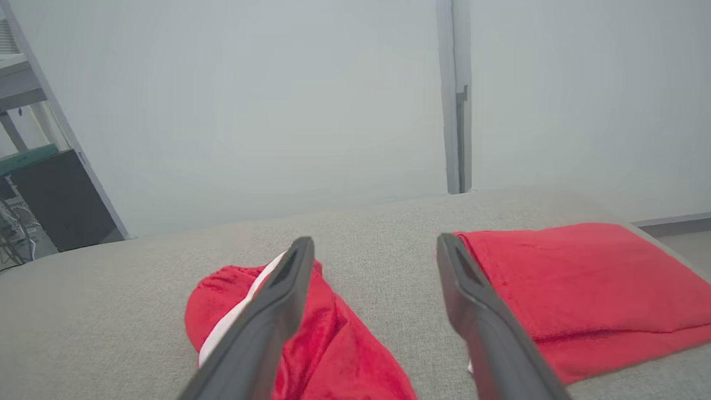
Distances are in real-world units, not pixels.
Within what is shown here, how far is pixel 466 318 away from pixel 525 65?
2.578 ft

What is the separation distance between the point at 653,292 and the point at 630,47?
70.4 cm

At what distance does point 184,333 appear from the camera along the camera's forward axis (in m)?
0.299

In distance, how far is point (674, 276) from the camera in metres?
0.240

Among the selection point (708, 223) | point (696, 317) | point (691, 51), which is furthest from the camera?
point (708, 223)

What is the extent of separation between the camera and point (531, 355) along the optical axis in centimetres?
6.0

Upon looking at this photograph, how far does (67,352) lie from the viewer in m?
0.303

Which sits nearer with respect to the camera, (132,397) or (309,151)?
(132,397)

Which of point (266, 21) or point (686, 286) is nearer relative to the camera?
point (686, 286)

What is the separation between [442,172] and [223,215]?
63.0 centimetres

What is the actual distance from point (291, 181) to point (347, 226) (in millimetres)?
438

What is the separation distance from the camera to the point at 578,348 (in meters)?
0.203

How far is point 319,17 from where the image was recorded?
0.692 m

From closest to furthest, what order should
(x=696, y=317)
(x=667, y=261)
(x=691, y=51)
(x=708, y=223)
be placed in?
(x=696, y=317) → (x=667, y=261) → (x=691, y=51) → (x=708, y=223)

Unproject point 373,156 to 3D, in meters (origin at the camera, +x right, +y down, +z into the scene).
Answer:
(0.046, -0.111, 0.807)

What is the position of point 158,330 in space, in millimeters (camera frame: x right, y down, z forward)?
(-197, 131, 308)

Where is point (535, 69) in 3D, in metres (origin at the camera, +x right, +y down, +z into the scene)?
(0.410, -0.299, 0.694)

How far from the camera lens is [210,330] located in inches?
9.86

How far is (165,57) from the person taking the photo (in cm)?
74.8

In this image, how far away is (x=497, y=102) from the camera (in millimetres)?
731

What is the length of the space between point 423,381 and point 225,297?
182 mm

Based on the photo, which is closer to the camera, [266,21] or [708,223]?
[266,21]

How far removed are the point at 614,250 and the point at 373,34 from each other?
0.627m
